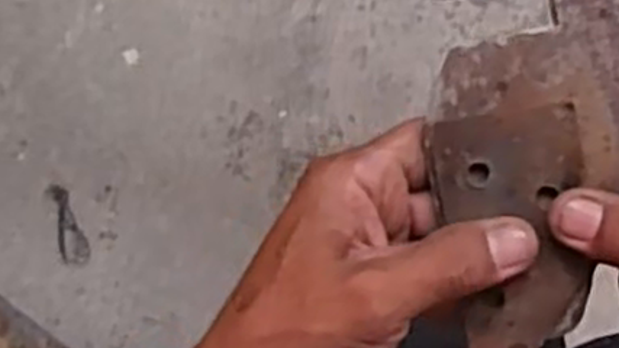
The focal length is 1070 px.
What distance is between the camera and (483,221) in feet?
1.26

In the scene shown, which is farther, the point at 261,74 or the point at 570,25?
the point at 261,74

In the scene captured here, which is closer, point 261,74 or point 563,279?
point 563,279

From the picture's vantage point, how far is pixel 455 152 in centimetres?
39.0

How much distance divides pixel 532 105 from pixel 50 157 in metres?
1.21

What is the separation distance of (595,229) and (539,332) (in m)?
0.05

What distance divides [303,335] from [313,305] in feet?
0.04

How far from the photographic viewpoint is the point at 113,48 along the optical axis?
58.94 inches

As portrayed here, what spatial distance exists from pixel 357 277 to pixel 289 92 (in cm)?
111.6

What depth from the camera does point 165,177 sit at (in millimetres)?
1499

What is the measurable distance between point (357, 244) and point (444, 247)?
0.03m

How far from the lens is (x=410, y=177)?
1.294ft

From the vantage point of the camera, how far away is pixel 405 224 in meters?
0.40

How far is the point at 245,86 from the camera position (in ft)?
4.82

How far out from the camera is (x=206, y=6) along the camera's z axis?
1476 millimetres

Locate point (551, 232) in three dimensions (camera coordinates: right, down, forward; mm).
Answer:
(88, 21, 382)

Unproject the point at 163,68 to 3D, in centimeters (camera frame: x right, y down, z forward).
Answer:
(-20.0, -14.5, 148.4)

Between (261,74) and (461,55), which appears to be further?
(261,74)

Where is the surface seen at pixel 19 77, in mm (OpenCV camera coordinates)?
(-404, -135, 1524)

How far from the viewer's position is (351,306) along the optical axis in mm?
358

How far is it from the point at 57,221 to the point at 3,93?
19.3 centimetres
